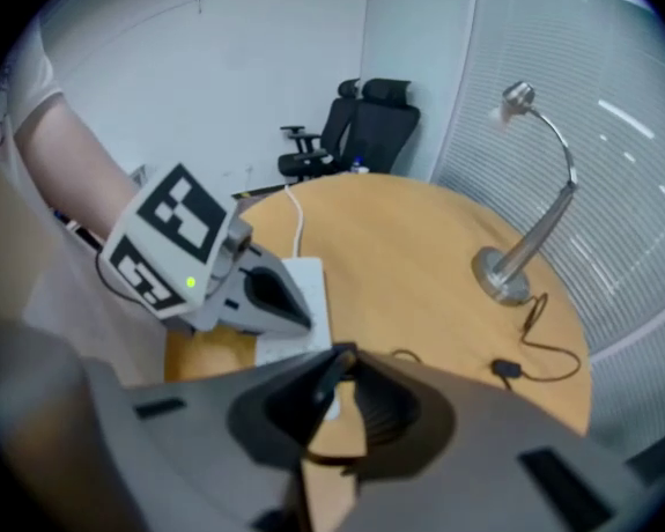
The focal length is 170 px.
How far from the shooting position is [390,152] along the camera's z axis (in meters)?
0.877

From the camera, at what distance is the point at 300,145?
1569 millimetres

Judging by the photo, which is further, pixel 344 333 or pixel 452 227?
pixel 452 227

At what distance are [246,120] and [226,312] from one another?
1954 millimetres

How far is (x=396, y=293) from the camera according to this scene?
0.915ft

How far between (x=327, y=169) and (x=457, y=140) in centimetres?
104.6

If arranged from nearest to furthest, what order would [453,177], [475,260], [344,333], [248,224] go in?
[248,224], [344,333], [475,260], [453,177]

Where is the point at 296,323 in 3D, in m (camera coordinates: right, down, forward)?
(-0.039, 0.062, 0.181)

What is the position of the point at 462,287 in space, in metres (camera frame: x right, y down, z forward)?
(0.251, 0.042, 0.287)

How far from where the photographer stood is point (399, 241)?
363 mm

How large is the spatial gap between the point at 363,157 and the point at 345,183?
0.684 metres

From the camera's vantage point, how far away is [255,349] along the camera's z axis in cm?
21.6

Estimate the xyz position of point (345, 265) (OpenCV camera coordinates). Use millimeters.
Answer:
(23, -1, 315)

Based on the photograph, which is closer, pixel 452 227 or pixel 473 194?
pixel 452 227

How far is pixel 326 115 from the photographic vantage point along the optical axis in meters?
1.405

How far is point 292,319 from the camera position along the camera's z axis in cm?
17.9

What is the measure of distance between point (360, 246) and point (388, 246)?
0.059m

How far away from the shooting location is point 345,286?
0.936 feet

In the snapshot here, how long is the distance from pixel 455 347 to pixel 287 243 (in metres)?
0.356

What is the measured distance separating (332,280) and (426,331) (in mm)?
172

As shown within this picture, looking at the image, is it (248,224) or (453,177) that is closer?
(248,224)

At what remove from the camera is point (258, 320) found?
15.1 cm

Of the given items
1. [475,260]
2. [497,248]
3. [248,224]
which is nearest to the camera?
[248,224]
